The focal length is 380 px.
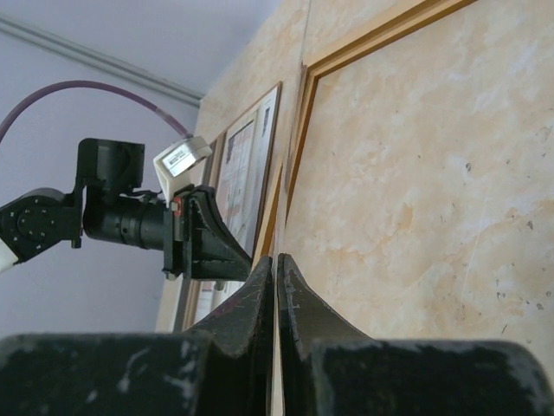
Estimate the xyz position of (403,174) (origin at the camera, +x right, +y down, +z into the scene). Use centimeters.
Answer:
(9.8, -2.6, 28.6)

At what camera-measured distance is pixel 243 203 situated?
538 mm

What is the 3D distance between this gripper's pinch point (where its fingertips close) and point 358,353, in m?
0.118

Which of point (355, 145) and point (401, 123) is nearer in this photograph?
point (401, 123)

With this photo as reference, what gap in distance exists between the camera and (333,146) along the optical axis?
1.248ft

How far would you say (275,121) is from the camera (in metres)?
0.513

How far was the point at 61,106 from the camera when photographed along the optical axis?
0.845 m

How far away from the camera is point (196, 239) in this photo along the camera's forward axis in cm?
41.5

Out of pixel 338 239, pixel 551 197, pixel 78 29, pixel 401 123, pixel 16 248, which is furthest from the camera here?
pixel 78 29

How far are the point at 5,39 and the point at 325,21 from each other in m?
0.741

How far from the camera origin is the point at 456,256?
22.9 centimetres

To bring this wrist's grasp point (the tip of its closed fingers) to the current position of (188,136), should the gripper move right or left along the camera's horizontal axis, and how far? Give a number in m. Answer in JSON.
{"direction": "left", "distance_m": 0.100}

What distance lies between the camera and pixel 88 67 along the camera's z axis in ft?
2.906

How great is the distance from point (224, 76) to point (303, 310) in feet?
2.662

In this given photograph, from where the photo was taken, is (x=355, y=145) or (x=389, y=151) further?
(x=355, y=145)

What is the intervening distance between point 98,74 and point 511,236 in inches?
37.11

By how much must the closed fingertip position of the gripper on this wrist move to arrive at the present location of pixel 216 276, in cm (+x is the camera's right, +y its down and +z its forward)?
(-6.9, 5.7, 28.1)

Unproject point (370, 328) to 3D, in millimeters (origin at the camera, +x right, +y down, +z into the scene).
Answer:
(69, 90, 275)

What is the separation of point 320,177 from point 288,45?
0.879 ft

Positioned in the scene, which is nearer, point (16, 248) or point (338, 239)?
point (338, 239)

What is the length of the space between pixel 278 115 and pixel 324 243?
9.13 inches

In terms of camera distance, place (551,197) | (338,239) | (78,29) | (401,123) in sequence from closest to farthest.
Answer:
(551,197) < (401,123) < (338,239) < (78,29)

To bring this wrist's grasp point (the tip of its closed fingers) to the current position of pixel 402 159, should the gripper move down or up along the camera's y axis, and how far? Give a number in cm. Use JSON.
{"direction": "up", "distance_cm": 6.0}

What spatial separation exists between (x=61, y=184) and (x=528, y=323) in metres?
0.878

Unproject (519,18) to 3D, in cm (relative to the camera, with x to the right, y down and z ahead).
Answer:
(15.4, -12.0, 23.2)

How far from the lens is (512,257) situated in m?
0.200

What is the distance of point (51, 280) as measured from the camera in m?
0.779
